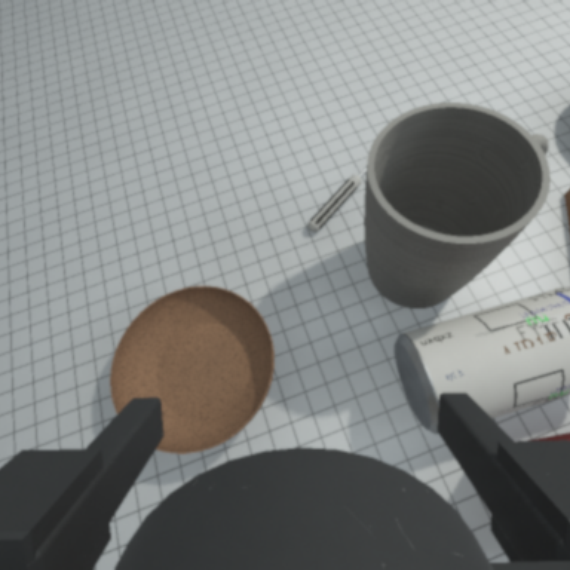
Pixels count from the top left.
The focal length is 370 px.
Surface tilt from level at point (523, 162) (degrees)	90 deg
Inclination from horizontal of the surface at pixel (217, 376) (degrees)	0 deg
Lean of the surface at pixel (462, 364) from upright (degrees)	89 deg
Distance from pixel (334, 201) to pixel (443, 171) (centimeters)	9.8 cm
